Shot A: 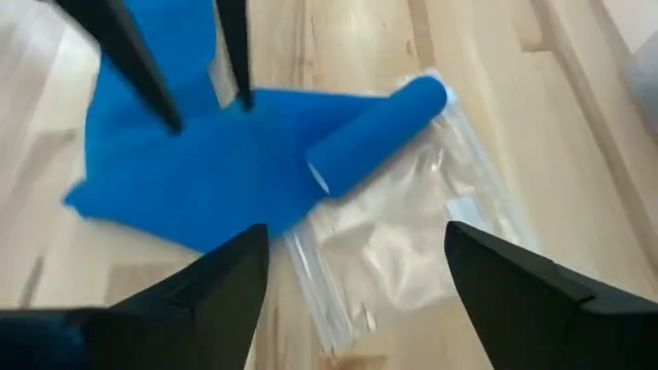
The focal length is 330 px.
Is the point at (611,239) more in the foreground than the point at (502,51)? Yep
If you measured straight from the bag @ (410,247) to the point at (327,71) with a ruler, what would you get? 0.153 m
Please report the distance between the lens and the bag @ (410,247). 0.210 m
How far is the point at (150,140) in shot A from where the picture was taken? 0.245 m
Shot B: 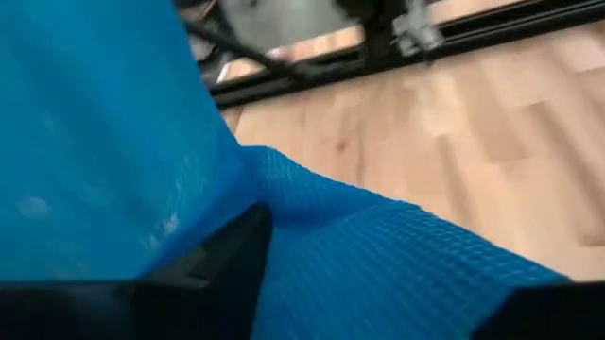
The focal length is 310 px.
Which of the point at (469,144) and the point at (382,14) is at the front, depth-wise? The point at (469,144)
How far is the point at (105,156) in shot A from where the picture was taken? 0.240 m
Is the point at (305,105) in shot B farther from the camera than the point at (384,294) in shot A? Yep
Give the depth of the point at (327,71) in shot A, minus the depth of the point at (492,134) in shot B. -0.088 m
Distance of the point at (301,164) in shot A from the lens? 0.234 m
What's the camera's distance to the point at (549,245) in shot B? 0.265 m
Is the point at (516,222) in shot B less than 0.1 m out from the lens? Nope
